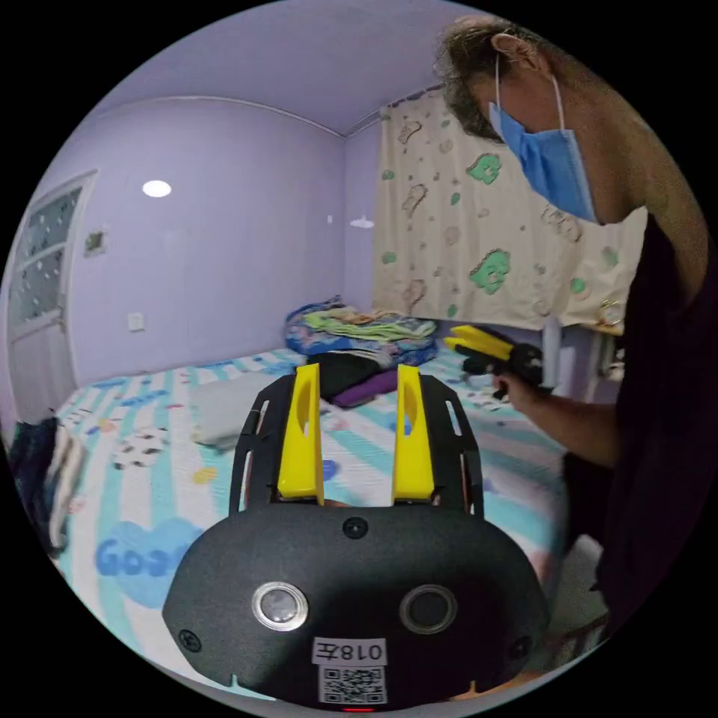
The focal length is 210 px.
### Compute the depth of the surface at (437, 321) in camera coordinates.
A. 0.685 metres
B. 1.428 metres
B.

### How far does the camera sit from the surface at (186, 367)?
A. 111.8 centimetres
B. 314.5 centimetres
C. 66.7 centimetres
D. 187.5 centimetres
A.

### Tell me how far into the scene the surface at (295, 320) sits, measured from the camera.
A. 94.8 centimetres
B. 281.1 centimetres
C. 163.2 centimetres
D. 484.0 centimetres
C.

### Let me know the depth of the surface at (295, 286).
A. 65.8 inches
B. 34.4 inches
A.

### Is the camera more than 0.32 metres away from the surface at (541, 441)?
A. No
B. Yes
B.

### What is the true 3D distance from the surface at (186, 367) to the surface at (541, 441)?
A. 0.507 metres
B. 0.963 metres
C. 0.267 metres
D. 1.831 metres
D.

